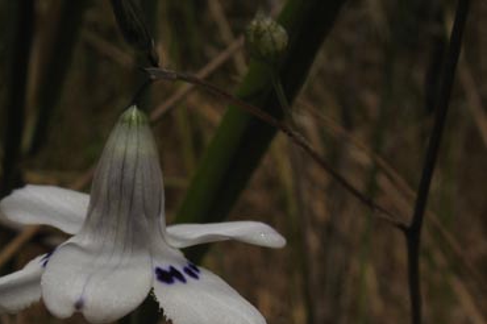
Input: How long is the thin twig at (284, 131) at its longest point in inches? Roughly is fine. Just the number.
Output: 1
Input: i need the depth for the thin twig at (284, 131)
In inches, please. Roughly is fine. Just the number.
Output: 4
